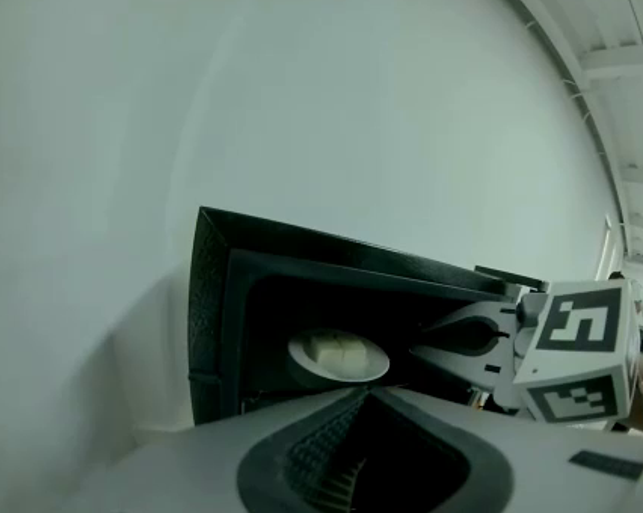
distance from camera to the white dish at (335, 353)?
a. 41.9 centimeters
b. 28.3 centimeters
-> b. 28.3 centimeters
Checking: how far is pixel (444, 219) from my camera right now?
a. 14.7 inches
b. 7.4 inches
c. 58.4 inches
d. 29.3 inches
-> d. 29.3 inches
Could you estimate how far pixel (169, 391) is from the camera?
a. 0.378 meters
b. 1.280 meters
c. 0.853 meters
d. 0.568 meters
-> d. 0.568 meters
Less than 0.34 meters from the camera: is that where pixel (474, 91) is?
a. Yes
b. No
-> b. No
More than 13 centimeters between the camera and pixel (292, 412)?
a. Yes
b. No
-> b. No
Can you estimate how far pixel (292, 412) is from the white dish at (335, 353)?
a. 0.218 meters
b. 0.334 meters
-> a. 0.218 meters
